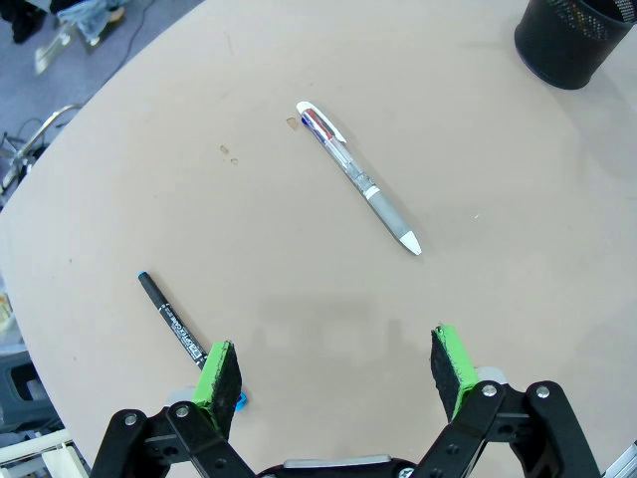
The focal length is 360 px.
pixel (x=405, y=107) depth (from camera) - 254 millimeters
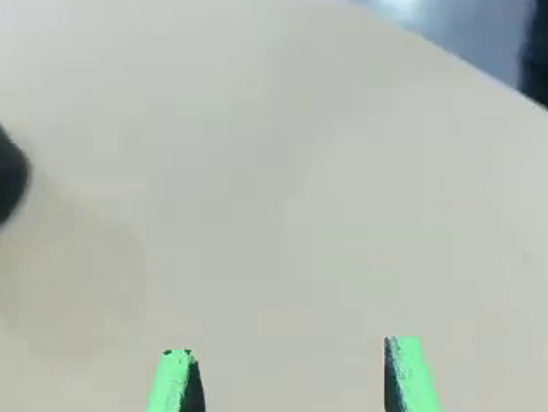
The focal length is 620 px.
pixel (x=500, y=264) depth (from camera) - 307 millimeters
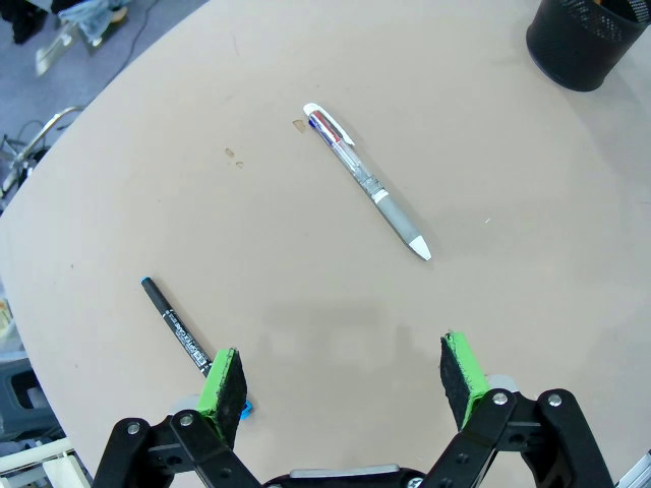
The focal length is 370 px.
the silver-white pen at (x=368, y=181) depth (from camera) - 247 millimeters
